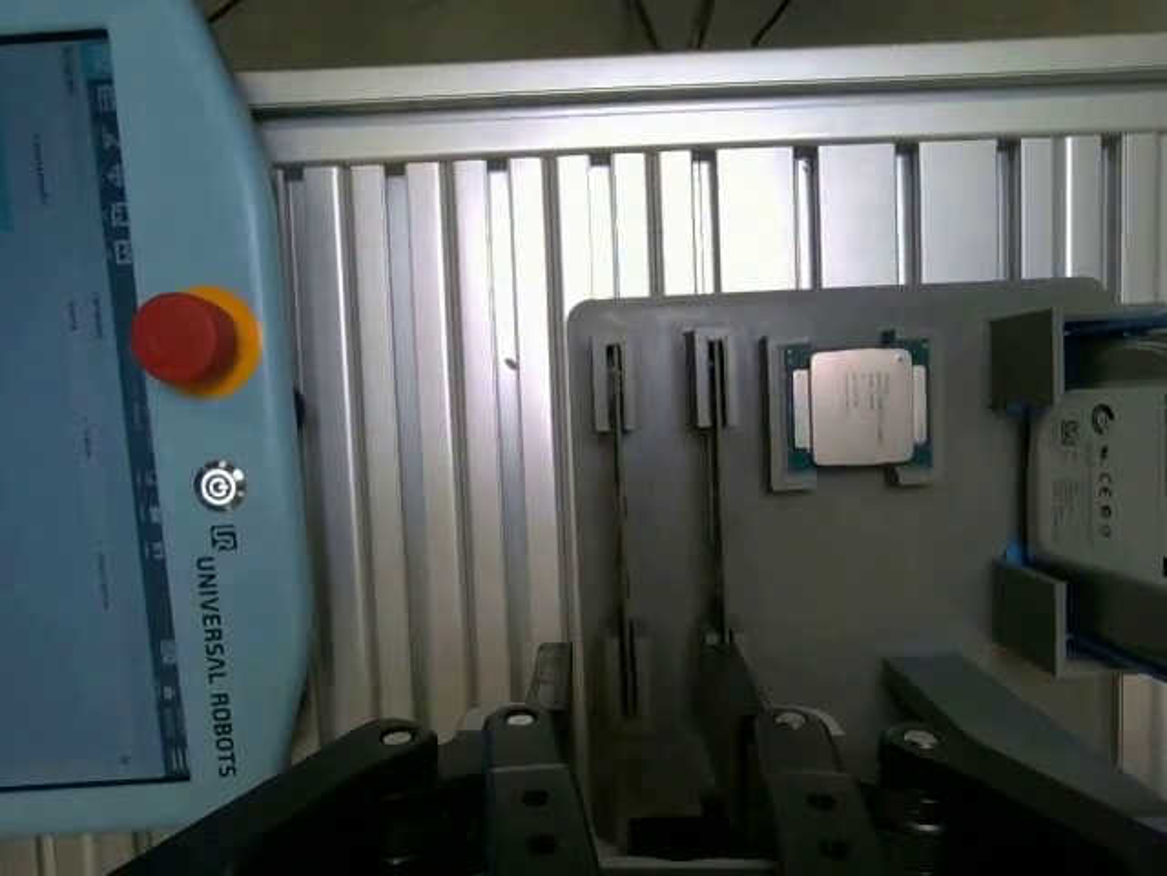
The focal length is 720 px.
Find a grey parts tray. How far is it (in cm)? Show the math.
Location: (839, 604)
Edge pixels: (578, 543), (1019, 524)
Span in the image = sqrt((1019 - 578)**2 + (543 - 524)**2) = 441 px
Real span ~ 17.2 cm
Distance = focal length * real span / span in the image = 720 * 17.2 / 441 = 28.1 cm
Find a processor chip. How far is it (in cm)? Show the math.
Location: (859, 404)
Edge pixels: (864, 349), (864, 464)
Span in the image = 464 - 349 = 115 px
Real span ~ 4.2 cm
Distance = focal length * real span / span in the image = 720 * 4.2 / 115 = 26.3 cm
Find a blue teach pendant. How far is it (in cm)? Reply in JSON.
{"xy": [108, 400], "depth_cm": 24.9}
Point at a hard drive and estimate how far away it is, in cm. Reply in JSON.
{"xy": [1102, 475], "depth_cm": 23.1}
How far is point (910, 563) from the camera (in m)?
0.278
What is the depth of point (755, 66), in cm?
27.6
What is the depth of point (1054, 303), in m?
0.274
